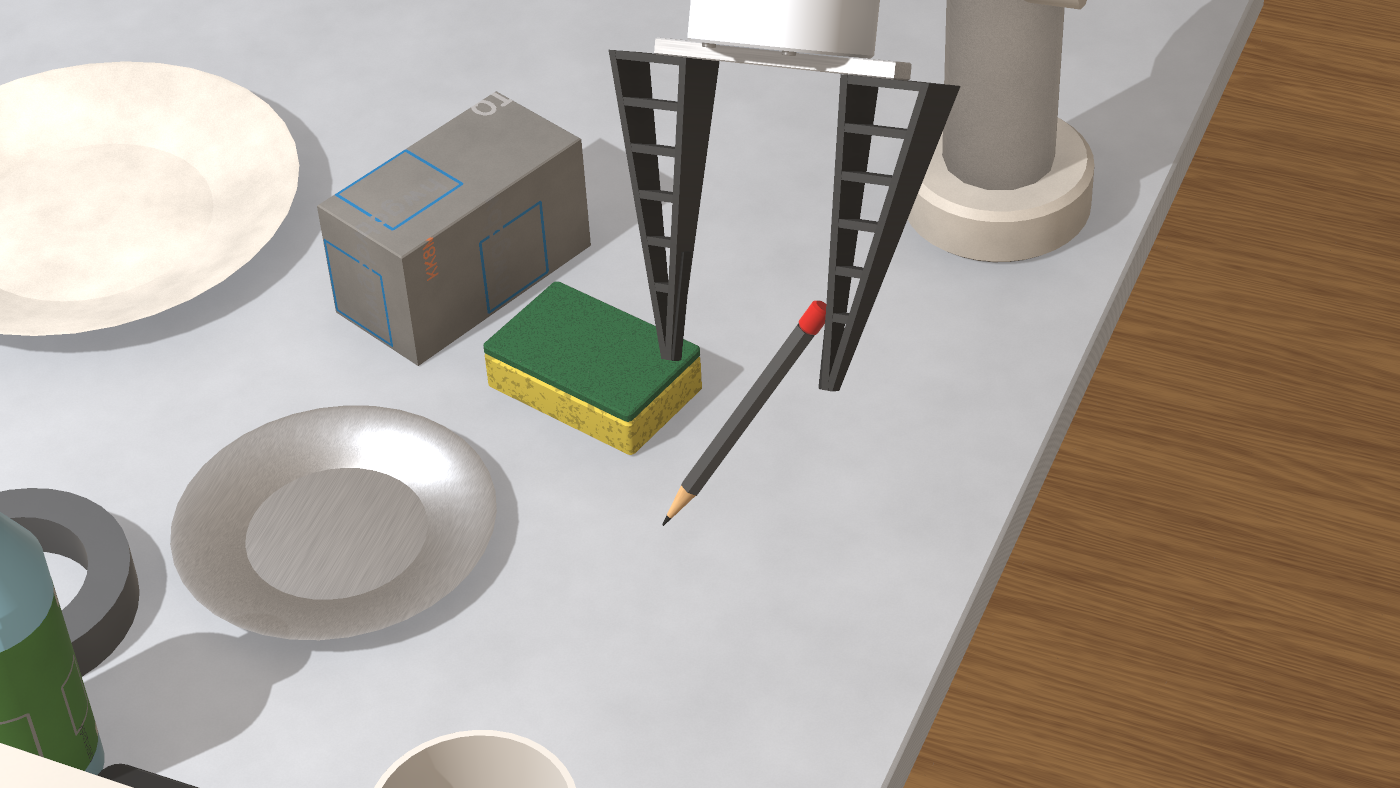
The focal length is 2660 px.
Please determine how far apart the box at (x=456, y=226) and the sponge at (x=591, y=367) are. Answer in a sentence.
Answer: The 3D distance between the box at (x=456, y=226) and the sponge at (x=591, y=367) comes to 0.10 m.
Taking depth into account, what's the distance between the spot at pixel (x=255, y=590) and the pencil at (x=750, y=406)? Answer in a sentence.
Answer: From the spot at pixel (x=255, y=590) to the pencil at (x=750, y=406) it is 0.40 m.
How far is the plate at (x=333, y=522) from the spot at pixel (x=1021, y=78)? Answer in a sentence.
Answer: The 3D distance between the plate at (x=333, y=522) and the spot at pixel (x=1021, y=78) comes to 0.41 m.
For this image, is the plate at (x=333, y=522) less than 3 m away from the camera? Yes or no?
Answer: Yes
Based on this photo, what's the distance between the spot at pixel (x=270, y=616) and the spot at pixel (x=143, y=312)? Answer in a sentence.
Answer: The Euclidean distance from the spot at pixel (x=270, y=616) to the spot at pixel (x=143, y=312) measures 0.22 m.
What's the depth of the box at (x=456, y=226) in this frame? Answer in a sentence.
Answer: From where the picture was taken, the box at (x=456, y=226) is about 1.34 m away.
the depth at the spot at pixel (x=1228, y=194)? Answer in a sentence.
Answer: The depth of the spot at pixel (x=1228, y=194) is 2.81 m.
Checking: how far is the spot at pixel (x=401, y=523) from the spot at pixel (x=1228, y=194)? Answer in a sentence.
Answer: A string stretched from the spot at pixel (x=401, y=523) to the spot at pixel (x=1228, y=194) would measure 1.70 m.
